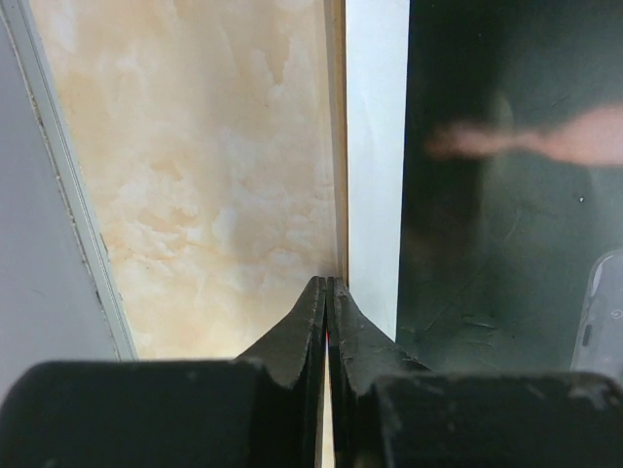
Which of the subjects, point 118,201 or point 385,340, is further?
point 118,201

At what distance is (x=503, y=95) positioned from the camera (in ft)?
0.362

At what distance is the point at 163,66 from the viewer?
0.445ft

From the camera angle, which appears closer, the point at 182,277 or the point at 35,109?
the point at 182,277

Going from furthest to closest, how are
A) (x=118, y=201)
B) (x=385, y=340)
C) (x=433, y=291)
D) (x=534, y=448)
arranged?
1. (x=118, y=201)
2. (x=433, y=291)
3. (x=385, y=340)
4. (x=534, y=448)

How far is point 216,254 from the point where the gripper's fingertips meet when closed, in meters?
0.044

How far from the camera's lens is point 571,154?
112mm

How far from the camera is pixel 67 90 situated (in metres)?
0.148

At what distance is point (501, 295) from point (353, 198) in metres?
0.058

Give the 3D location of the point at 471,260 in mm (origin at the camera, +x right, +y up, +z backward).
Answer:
(51, -9, -132)

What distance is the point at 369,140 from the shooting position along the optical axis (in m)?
0.125

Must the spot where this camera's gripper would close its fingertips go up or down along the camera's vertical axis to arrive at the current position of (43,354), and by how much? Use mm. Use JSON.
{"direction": "down", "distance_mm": 42}

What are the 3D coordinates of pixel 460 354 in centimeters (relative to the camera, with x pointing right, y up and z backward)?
(5.3, -4.3, -14.6)

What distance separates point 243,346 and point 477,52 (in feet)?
0.443

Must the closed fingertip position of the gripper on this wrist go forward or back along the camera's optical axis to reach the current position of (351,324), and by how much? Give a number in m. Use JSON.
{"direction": "back", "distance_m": 0.051}

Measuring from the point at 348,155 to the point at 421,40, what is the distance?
3.7cm

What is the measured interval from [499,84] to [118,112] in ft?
0.400

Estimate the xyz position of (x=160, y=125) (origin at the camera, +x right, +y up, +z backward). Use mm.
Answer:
(-51, 37, -144)

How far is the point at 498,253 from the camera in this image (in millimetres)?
129

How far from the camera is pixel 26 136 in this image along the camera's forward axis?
209 millimetres

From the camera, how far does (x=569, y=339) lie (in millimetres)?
134

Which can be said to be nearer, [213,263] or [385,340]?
[385,340]

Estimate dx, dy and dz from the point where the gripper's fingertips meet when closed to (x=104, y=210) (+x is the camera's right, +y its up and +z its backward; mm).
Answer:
(-85, 29, -15)

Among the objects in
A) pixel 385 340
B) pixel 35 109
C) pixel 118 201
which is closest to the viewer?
pixel 385 340

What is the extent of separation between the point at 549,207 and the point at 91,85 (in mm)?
152

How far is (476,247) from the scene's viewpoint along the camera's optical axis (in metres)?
0.129
